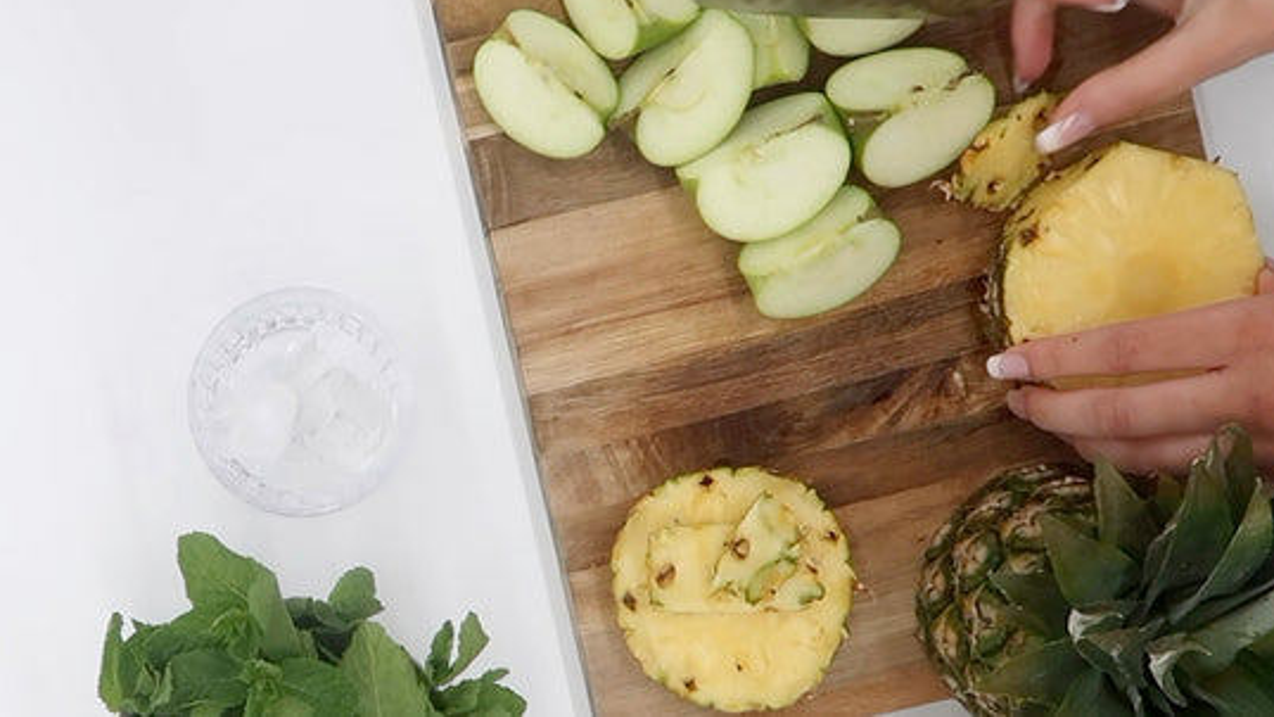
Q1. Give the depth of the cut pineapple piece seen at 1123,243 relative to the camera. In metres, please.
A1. 0.935 m

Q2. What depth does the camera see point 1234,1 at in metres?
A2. 0.943 m

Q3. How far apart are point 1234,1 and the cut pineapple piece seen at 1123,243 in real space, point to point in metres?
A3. 0.110 m

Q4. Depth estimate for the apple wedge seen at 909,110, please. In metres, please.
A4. 0.967 m

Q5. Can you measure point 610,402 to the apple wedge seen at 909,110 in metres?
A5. 0.177 m

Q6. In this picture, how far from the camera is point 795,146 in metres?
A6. 0.962 m

